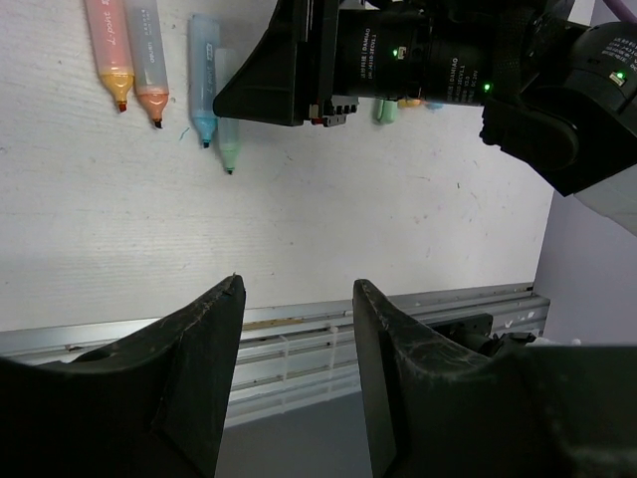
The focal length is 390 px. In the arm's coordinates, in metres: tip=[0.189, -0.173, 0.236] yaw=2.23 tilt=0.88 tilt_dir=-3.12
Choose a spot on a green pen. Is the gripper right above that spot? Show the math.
Green pen: at (224, 55)
Going straight down, the gripper lands at: (151, 214)
Gap right in the image: about 0.065 m
Gap up in the image: about 0.131 m
Image right, in the arm's axes = (cos(yaw), sin(yaw)) = (cos(2.23), sin(2.23)) = (-0.612, 0.790)
Image up, in the arm's axes = (-sin(yaw), cos(yaw)) = (-0.790, -0.612)
Move = gap right * image right + gap up * image up = 0.065 * (-0.612, 0.790) + 0.131 * (-0.790, -0.612) = (-0.143, -0.029) m
Target = tip + move = (0.189, -0.173) + (-0.143, -0.029) = (0.046, -0.202) m
Distance to move = sqrt((-0.143)^2 + (-0.029)^2) = 0.146 m
Lined up (within 0.02 m)? 0.146 >= 0.02, so no
